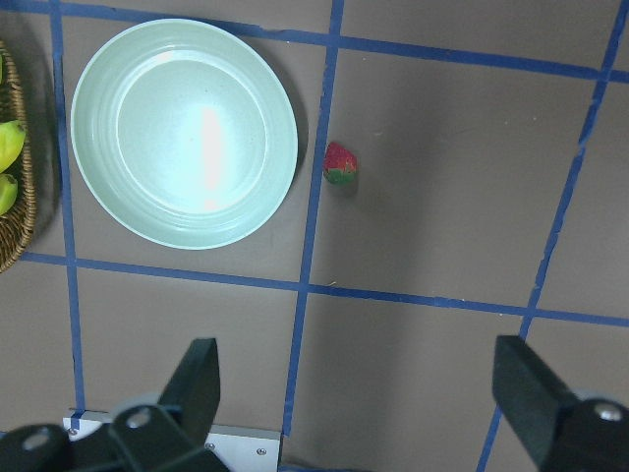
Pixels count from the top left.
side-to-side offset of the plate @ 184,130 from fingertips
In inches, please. left by 5.6 inches
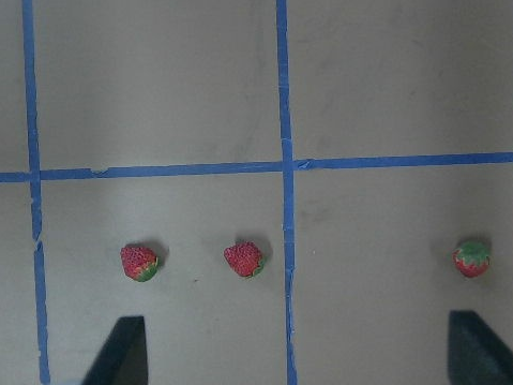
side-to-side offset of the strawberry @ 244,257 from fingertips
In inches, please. left by 1.0 inches
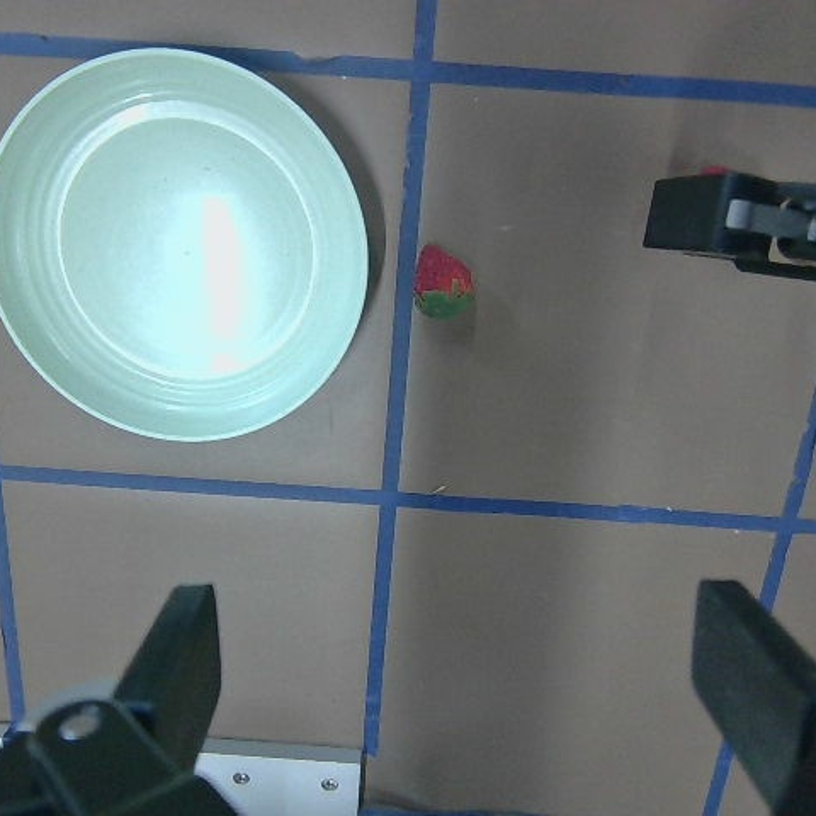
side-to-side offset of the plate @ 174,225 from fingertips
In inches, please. left by 5.3 inches
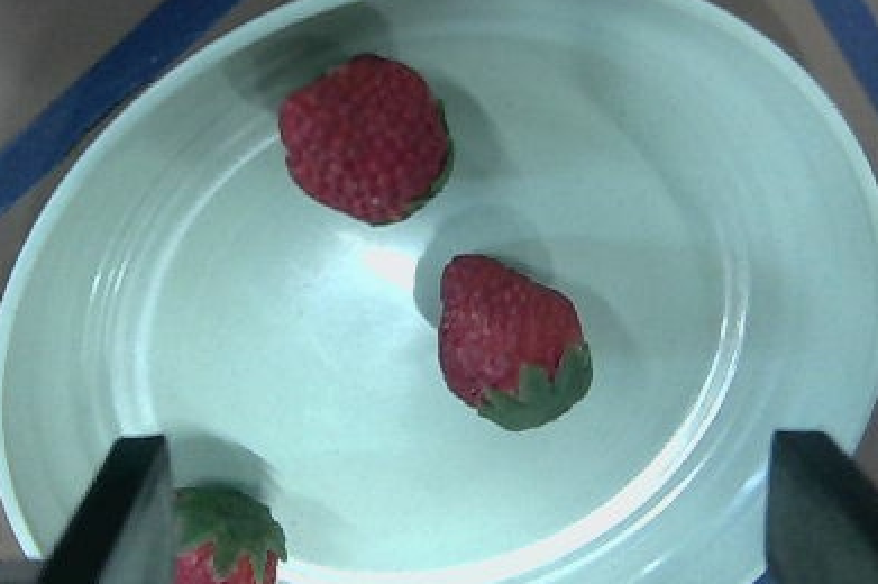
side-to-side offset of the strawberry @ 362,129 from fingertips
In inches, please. left by 0.7 inches
